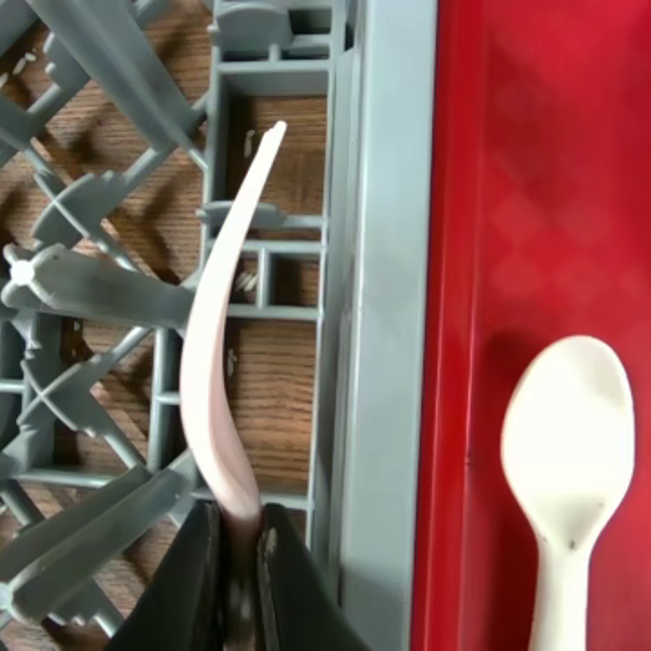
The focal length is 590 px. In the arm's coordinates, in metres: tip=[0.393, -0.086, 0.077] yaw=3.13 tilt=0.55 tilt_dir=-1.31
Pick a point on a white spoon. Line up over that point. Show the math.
White spoon: at (566, 451)
Spot straight below the gripper: (285, 459)
Gap right in the image ≈ 0.078 m
Gap up in the image ≈ 0.006 m
Image right, in the arm's axes = (cos(yaw), sin(yaw)) = (cos(3.13), sin(3.13)) = (-1.000, 0.012)
Image up, in the arm's axes = (-sin(yaw), cos(yaw)) = (-0.012, -1.000)
Move = gap right · image right + gap up · image up = 0.078 · (-1.000, 0.012) + 0.006 · (-0.012, -1.000) = (-0.078, -0.005) m
Target = tip + move = (0.393, -0.086) + (-0.078, -0.005) = (0.315, -0.091) m
Length of the move = √((-0.078)² + (-0.005)²) = 0.078 m
Already lined up (within 0.02 m)? 0.078 ≥ 0.02, so no
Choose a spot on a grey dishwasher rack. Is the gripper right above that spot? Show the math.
Grey dishwasher rack: at (386, 272)
Spot straight below the gripper: (285, 459)
Gap right in the image ≈ 0.023 m
Gap up in the image ≈ 0.041 m
Image right, in the arm's axes = (cos(yaw), sin(yaw)) = (cos(3.13), sin(3.13)) = (-1.000, 0.012)
Image up, in the arm's axes = (-sin(yaw), cos(yaw)) = (-0.012, -1.000)
Move = gap right · image right + gap up · image up = 0.023 · (-1.000, 0.012) + 0.041 · (-0.012, -1.000) = (-0.023, -0.041) m
Target = tip + move = (0.393, -0.086) + (-0.023, -0.041) = (0.370, -0.127) m
Length of the move = √((-0.023)² + (-0.041)²) = 0.047 m
Lined up (within 0.02 m)? 0.047 ≥ 0.02, so no
